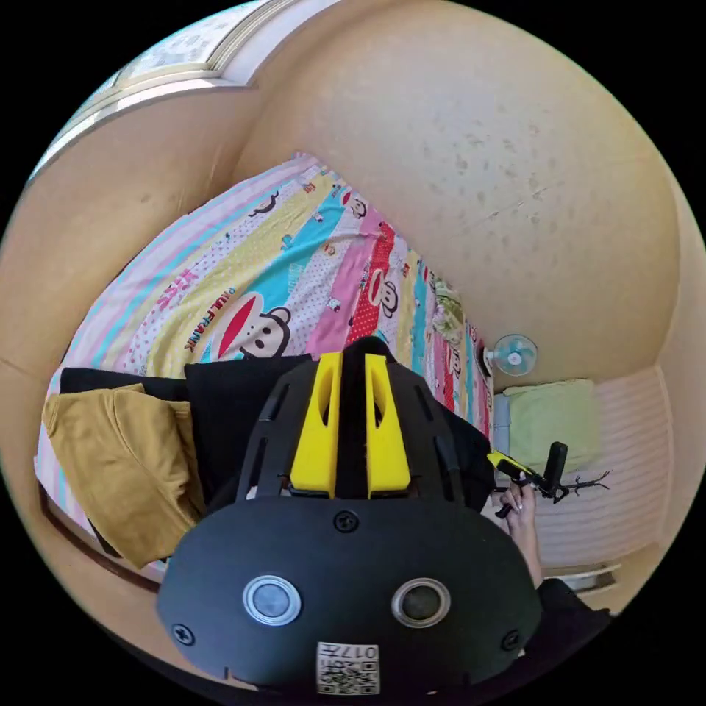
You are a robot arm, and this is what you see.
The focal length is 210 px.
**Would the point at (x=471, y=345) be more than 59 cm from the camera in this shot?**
yes

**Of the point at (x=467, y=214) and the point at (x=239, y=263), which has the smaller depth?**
point at (x=239, y=263)

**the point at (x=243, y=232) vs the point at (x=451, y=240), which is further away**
point at (x=451, y=240)

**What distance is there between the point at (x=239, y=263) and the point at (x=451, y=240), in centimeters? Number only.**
119.1

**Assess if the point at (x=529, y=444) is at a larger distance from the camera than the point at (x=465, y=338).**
yes

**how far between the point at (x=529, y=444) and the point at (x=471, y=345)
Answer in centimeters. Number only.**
142.9

